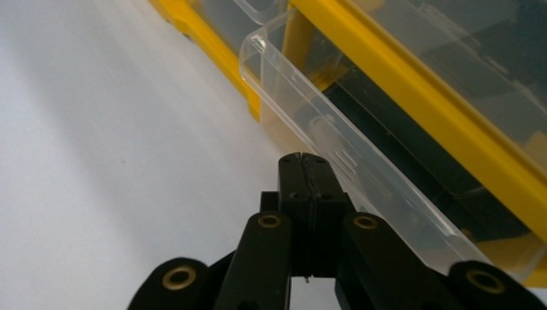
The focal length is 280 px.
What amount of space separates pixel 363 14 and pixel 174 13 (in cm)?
17.3

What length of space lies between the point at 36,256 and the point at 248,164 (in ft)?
0.456

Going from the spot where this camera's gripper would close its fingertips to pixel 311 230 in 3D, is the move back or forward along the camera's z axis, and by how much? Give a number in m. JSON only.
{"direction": "back", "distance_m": 0.032}

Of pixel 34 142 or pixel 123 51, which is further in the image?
pixel 123 51

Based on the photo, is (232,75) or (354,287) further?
(232,75)

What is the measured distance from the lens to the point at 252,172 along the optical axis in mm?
195

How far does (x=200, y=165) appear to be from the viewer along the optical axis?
194 millimetres

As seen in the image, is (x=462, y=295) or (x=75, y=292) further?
(x=75, y=292)

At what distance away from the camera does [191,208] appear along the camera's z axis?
0.183 m

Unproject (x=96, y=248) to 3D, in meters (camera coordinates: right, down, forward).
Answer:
(-0.108, 0.057, 0.170)

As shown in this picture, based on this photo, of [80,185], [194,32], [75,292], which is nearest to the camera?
[75,292]

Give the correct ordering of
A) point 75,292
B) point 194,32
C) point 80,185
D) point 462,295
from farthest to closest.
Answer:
point 194,32 > point 80,185 > point 75,292 > point 462,295

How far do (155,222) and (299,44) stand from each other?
0.452ft

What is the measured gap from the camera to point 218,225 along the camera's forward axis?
0.593 feet

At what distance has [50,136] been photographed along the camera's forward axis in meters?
0.194

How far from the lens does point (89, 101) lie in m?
0.206

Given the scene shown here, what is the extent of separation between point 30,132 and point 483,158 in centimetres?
25.8

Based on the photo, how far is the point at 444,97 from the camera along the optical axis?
0.084 metres

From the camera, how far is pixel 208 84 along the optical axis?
0.718 ft

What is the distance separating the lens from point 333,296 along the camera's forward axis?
17.0 centimetres

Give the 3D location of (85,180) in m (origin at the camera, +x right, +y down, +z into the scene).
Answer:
(-0.124, 0.016, 0.185)

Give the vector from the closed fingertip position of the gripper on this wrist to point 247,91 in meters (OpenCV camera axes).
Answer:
(-0.026, -0.053, 0.080)

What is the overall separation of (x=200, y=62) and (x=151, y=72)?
3.9 cm

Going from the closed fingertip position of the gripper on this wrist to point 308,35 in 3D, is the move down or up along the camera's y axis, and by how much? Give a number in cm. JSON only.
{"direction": "up", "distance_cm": 6.6}

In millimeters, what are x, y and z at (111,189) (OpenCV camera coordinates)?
(-106, 22, 184)

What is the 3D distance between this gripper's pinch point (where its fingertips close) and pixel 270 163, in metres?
0.087
